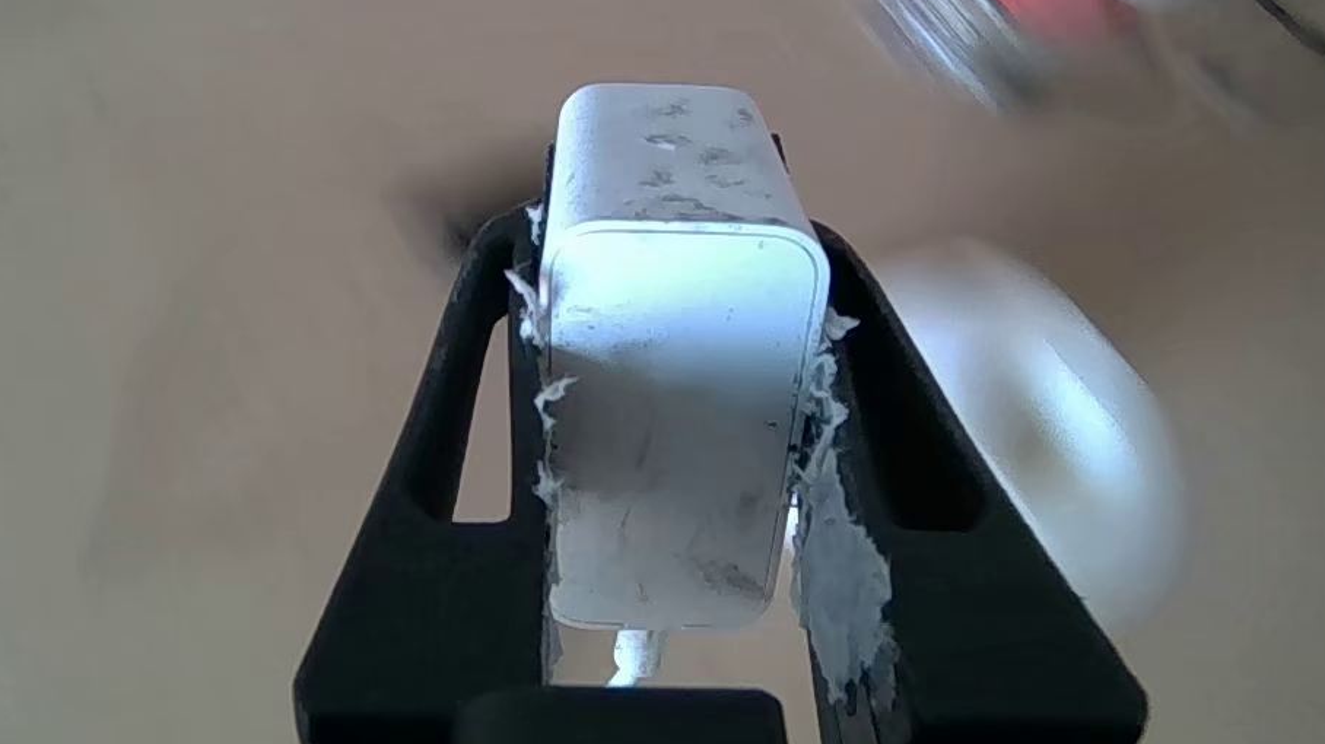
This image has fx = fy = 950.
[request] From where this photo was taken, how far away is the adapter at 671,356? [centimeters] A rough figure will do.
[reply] 10 centimeters
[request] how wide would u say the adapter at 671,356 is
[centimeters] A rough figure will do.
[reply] 3 centimeters
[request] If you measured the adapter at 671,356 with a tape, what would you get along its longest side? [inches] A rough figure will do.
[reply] 3 inches
